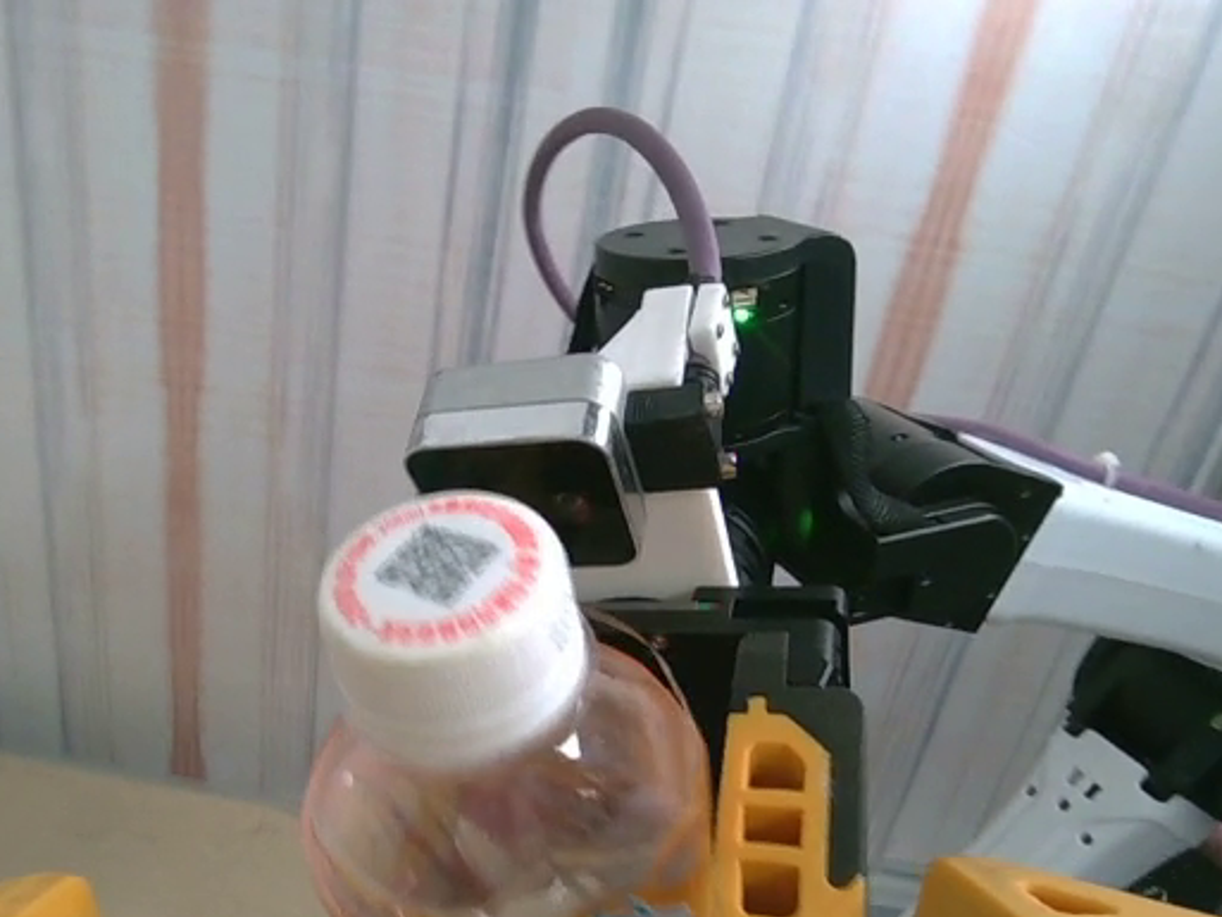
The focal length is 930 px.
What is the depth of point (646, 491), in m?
0.192
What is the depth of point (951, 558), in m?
0.286
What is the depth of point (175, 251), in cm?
67.8
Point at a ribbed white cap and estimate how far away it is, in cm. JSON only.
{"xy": [449, 613], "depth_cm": 10.2}
